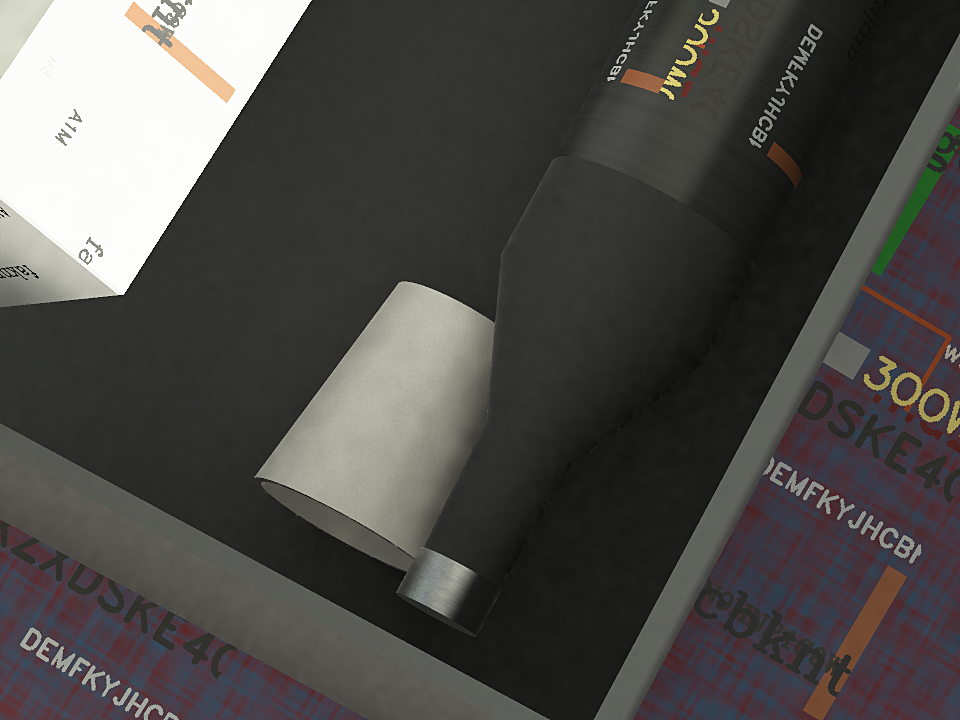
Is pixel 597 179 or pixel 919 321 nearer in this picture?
pixel 597 179

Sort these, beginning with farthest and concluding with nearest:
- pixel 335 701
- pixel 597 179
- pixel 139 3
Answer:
pixel 335 701, pixel 597 179, pixel 139 3

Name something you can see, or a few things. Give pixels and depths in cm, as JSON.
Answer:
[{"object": "cup", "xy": [389, 427], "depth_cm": 108.0}]

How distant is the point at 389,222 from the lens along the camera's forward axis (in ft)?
3.812

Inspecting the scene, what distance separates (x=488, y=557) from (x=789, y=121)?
172mm

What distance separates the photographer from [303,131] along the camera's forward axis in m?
1.169

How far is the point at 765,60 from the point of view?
106.3 centimetres

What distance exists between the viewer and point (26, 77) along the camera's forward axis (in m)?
0.912

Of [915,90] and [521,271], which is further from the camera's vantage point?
[915,90]

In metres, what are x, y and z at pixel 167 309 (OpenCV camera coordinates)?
(-0.110, -0.018, 1.155)

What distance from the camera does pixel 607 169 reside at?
1.060 meters

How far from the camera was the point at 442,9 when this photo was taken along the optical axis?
1179mm

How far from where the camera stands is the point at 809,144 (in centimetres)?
108.0

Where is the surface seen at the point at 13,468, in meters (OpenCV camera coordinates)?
(-0.135, 0.031, 0.953)

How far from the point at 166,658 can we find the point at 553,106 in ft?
0.782

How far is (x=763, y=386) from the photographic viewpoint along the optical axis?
114.9 centimetres

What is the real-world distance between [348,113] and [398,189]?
0.109 ft

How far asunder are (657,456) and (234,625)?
0.568ft
